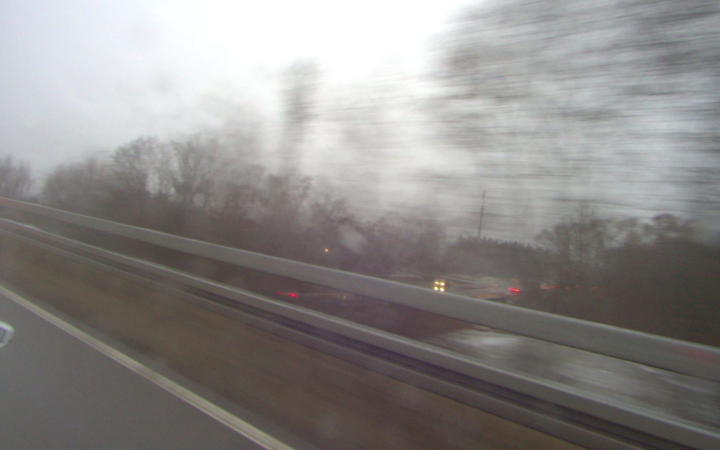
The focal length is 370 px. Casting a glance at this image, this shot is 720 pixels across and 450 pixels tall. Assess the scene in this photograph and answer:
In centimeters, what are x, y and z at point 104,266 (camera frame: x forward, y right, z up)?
(546, -379, -45)

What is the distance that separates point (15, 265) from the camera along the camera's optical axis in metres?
7.18

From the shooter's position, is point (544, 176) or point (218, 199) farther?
point (218, 199)

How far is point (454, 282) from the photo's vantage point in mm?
6122

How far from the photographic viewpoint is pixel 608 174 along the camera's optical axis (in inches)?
254

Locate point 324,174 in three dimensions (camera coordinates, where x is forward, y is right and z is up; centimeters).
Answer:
(778, -79, 123)

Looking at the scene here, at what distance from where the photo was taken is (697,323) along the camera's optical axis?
4.93 metres

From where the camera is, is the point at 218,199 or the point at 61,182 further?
the point at 61,182

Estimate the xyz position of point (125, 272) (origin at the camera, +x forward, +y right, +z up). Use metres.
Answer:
(5.27, -3.36, -0.52)

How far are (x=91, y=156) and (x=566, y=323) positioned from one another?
624 inches

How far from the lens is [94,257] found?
577 centimetres

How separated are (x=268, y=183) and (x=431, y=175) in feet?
18.9

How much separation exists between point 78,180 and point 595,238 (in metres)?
15.4

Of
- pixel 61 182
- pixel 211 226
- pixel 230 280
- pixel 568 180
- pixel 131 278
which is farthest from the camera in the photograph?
pixel 61 182

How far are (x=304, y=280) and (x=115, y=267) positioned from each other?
3.43 m

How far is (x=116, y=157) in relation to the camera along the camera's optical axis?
14.0 metres

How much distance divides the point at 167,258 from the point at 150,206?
3.94m

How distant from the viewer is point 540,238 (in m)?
6.24

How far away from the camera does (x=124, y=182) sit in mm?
12845

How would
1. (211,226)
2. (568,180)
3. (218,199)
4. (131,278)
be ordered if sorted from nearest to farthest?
(131,278) < (568,180) < (218,199) < (211,226)

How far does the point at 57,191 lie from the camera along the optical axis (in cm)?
1346

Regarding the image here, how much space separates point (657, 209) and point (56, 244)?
34.5 feet

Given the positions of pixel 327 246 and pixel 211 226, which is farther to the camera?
pixel 211 226
